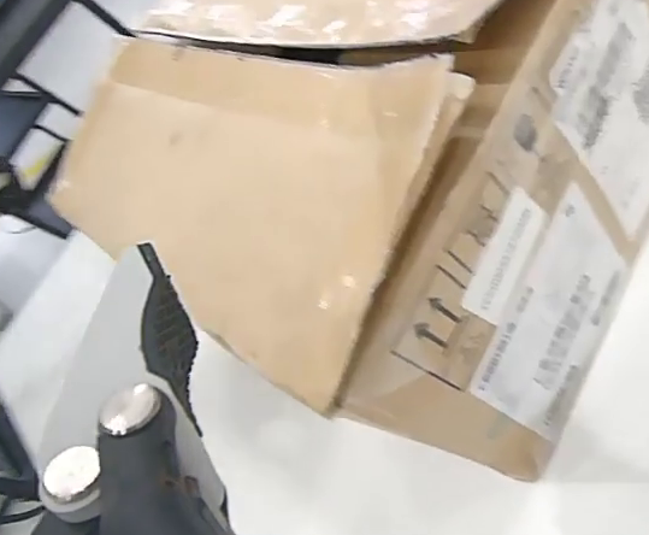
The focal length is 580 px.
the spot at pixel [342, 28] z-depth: 24.8cm
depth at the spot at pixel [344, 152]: 21.6cm
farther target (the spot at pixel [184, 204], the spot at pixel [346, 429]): the spot at pixel [346, 429]
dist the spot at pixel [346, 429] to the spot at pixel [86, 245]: 47.4cm
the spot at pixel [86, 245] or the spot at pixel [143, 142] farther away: the spot at pixel [86, 245]
